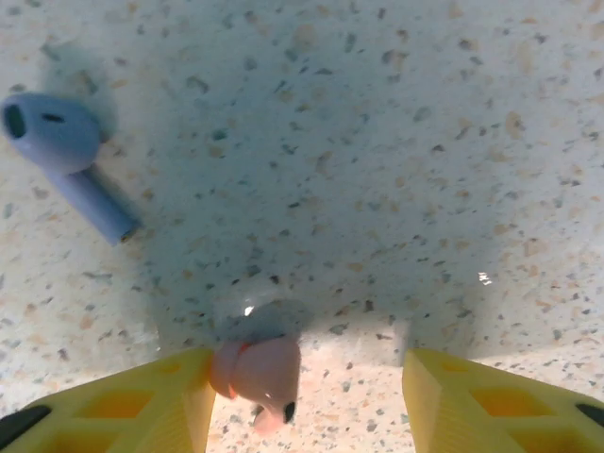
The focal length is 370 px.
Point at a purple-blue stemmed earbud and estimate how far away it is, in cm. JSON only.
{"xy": [66, 156], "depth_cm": 6.8}
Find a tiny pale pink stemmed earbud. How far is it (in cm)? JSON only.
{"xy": [256, 377], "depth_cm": 8.1}
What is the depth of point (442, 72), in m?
0.07
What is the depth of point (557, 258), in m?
0.09
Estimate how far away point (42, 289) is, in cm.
8.9
